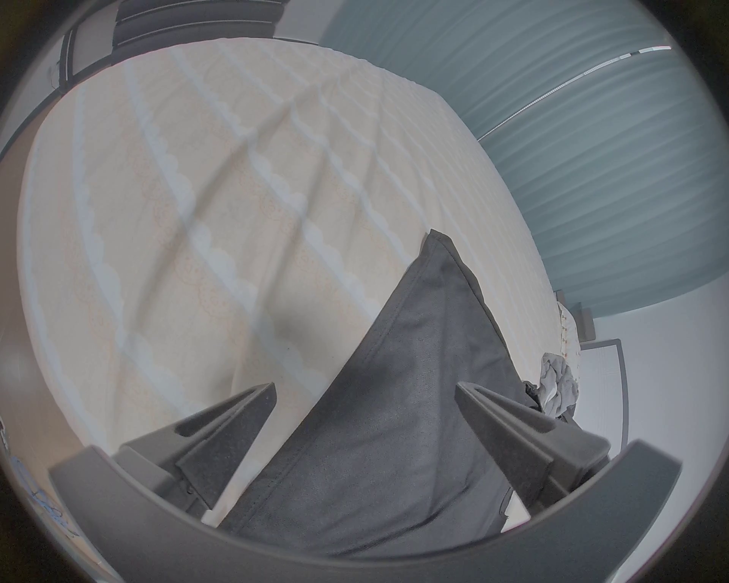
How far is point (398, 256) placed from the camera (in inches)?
7.90

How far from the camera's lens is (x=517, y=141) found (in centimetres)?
83.9

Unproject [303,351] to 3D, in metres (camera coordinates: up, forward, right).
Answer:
(-0.042, 0.130, -0.042)

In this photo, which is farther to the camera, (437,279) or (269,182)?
(437,279)

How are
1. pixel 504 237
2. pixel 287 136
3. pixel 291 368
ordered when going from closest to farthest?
1. pixel 291 368
2. pixel 287 136
3. pixel 504 237

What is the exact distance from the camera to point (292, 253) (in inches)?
5.50

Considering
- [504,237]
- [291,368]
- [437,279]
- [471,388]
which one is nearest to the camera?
[471,388]

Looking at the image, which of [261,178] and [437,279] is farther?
[437,279]

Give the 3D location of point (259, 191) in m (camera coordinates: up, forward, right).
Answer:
(0.079, 0.134, -0.081)

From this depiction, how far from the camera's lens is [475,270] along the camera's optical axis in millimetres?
297

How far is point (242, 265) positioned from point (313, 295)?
0.06m

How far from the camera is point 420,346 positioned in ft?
0.60

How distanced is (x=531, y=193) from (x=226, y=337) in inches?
64.53

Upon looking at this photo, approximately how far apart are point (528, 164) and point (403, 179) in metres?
1.36

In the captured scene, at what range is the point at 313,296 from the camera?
0.14 metres

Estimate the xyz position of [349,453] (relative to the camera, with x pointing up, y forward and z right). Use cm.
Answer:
(-12.3, 12.3, -1.1)

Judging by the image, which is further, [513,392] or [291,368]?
[513,392]

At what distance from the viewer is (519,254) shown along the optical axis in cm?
53.0

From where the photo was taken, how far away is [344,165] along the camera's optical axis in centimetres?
18.8

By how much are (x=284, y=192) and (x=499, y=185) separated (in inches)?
37.20

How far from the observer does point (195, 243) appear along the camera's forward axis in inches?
4.06

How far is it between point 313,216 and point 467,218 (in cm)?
30.7

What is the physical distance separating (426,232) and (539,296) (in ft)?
2.38
